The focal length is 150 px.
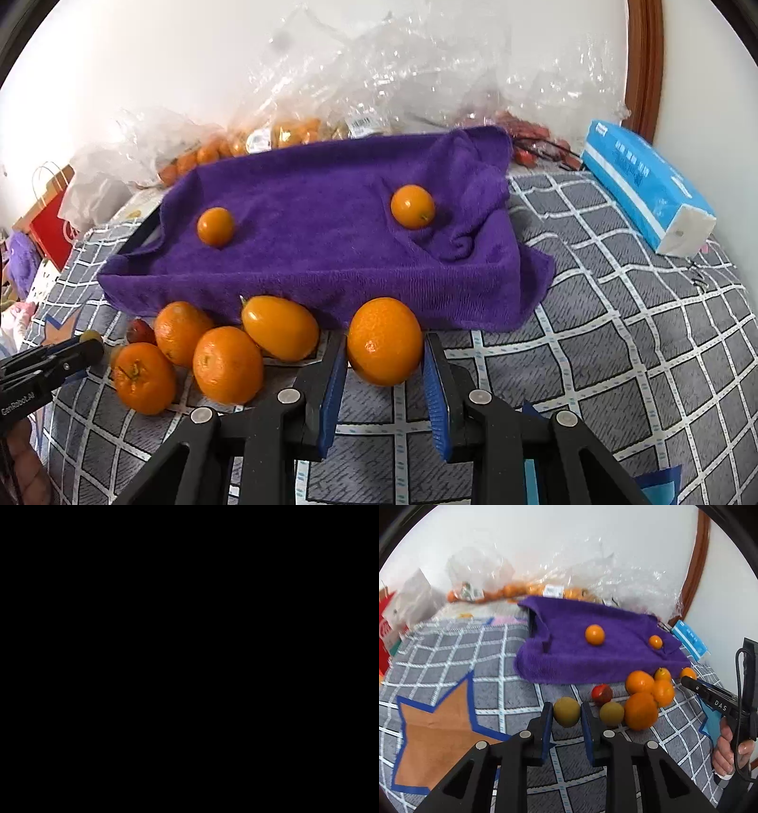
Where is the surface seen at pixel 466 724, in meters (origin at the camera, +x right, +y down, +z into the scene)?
(-0.094, 0.052, 0.107)

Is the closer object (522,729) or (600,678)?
(522,729)

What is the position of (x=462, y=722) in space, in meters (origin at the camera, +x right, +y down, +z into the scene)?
(-0.099, 0.050, 0.107)

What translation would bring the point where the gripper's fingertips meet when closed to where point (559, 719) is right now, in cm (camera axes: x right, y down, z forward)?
(-0.6, 0.4, -2.1)

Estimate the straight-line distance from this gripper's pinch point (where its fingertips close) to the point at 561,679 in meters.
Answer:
0.040

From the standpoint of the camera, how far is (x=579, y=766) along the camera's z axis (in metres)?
0.105

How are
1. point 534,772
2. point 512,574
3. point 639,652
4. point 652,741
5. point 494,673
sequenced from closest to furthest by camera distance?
point 652,741 < point 534,772 < point 494,673 < point 639,652 < point 512,574

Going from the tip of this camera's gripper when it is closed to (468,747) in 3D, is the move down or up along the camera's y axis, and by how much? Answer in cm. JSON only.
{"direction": "down", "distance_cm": 3.3}

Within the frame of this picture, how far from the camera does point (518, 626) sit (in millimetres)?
237

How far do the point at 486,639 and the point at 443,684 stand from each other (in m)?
0.099

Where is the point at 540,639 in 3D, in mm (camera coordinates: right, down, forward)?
(-35, -42, 197)

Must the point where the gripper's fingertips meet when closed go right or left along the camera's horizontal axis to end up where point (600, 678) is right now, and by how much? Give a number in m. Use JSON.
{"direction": "right", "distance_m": 0.042}

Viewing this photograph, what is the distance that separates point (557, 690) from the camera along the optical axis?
0.534 feet

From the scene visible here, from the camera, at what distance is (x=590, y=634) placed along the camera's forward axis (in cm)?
22.3

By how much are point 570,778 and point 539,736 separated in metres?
0.057

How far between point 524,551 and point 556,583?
163 millimetres

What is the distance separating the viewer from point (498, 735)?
0.111 m

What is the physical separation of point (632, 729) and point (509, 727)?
0.127 m

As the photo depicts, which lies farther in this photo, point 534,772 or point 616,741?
point 534,772

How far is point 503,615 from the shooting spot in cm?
26.5

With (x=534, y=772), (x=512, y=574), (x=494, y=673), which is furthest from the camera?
(x=512, y=574)

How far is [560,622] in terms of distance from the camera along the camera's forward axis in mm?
274

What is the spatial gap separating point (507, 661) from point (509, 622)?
0.111 m

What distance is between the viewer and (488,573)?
222 millimetres

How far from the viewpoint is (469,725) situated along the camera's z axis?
0.108 m

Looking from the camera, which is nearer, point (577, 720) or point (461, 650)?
point (577, 720)

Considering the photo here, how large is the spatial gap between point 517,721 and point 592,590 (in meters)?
0.401
